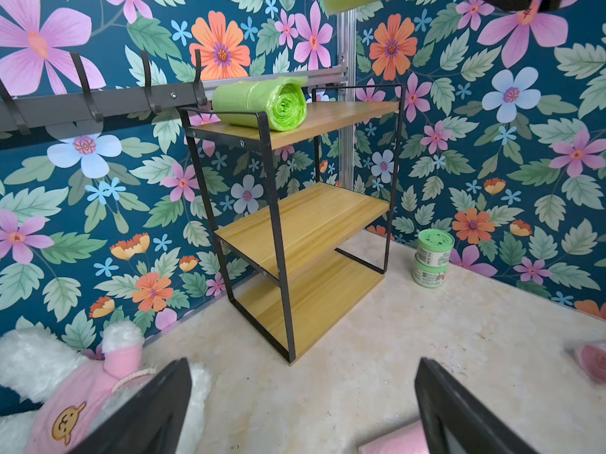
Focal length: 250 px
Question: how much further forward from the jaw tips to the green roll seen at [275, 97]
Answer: 0.24 metres forward.

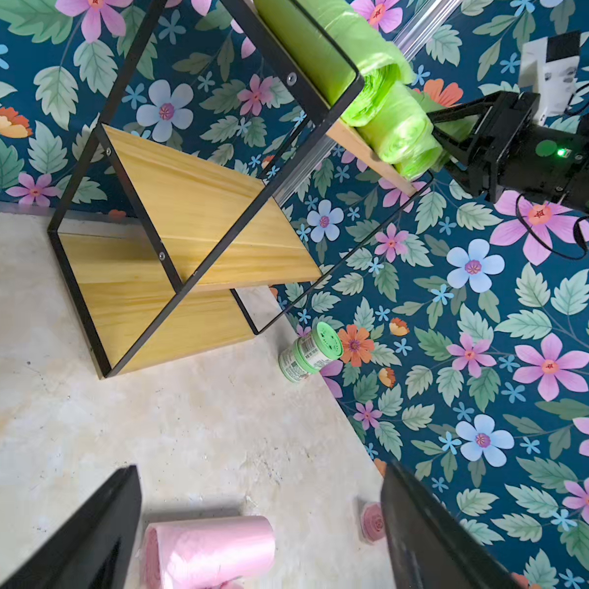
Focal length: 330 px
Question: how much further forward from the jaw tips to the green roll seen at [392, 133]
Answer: 0.23 metres forward.

